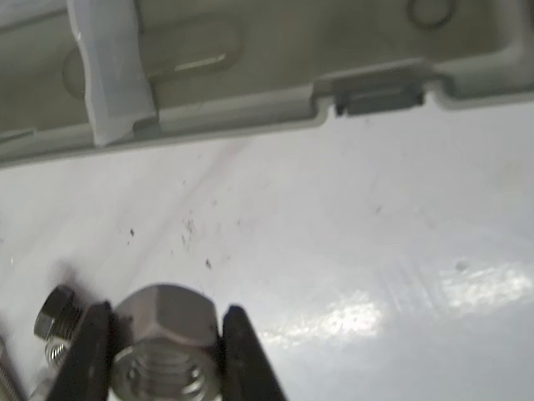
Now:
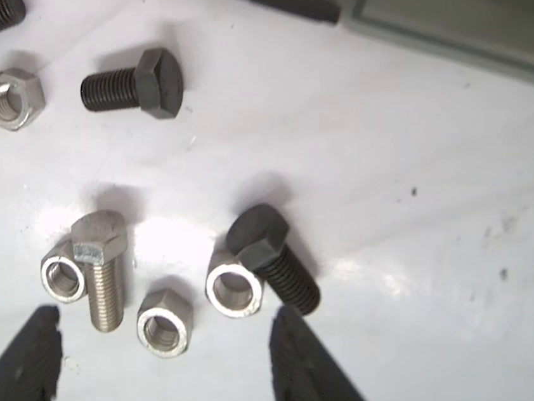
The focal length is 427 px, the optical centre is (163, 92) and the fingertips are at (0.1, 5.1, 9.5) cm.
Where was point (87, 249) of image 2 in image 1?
out of view
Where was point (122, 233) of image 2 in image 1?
out of view
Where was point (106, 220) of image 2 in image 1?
out of view
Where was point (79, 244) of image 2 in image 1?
out of view
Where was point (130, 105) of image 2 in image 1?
out of view
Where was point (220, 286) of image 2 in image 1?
[56, 359]
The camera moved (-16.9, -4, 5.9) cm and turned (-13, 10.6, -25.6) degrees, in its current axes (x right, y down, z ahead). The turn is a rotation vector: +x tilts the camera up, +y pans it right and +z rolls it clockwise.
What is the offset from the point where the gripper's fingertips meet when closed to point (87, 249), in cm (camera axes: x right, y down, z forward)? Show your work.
In image 1: out of view, so can't triangulate
Depth ~ 18.0 cm
Right of the camera ~ -3.2 cm
Down from the camera ~ 6.2 cm
Offset = (right, down, depth) - fingertips = (-3.2, 6.2, 18.0) - (0.1, 5.1, 9.5) = (-3.3, 1.1, 8.5) cm
Is that point where the fingertips would close? no
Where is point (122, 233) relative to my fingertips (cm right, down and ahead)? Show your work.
In image 1: out of view, so can't triangulate
Depth ~ 18.9 cm
Right of the camera ~ -1.8 cm
Down from the camera ~ 5.8 cm
Offset = (right, down, depth) - fingertips = (-1.8, 5.8, 18.9) - (0.1, 5.1, 9.5) = (-1.9, 0.7, 9.4) cm
Is that point where the fingertips would close? no
